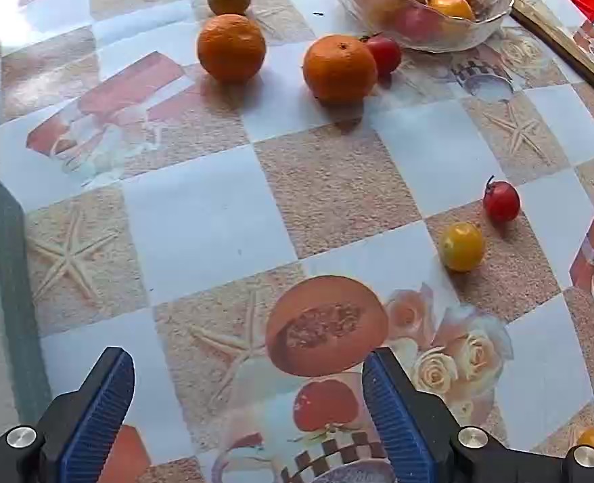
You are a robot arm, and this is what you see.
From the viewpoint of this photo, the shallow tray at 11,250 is 0.15 meters away.
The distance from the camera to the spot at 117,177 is 0.18 meters.
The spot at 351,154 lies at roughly 0.21 meters from the camera.
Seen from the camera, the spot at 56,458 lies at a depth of 0.06 meters.
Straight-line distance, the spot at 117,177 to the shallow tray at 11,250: 0.06 meters.
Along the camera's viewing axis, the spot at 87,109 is 0.20 meters out.
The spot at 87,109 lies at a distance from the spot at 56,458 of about 0.19 meters.
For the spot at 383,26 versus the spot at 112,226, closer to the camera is the spot at 112,226.
